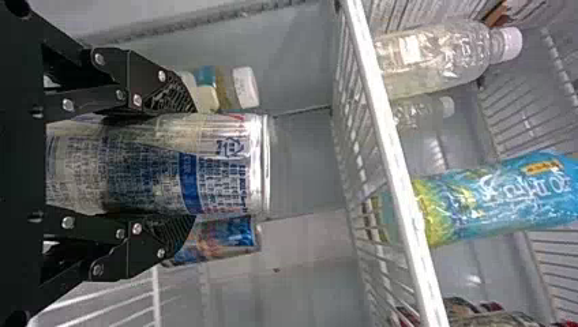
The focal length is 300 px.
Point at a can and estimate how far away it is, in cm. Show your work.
Pixel: (179, 164)
Opposite edges: (158, 117), (158, 211)
Size in the image = 211 - 117 = 94 px
Real size ≈ 4.6 cm
Depth = focal length · real size / size in the image = 300 · 4.6 / 94 = 14.7 cm
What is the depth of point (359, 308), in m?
0.505
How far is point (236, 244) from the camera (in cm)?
37.4
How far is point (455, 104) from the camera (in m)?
0.567
